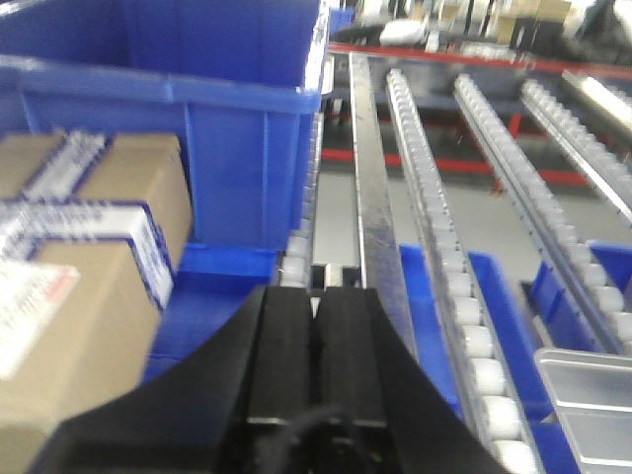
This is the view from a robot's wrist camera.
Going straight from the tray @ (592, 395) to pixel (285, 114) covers 0.318 m.
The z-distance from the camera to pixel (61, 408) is 0.228 m.
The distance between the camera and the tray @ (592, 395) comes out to 0.368 m.
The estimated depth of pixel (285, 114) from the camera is 0.384 m.
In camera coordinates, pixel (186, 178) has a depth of 0.427 m.
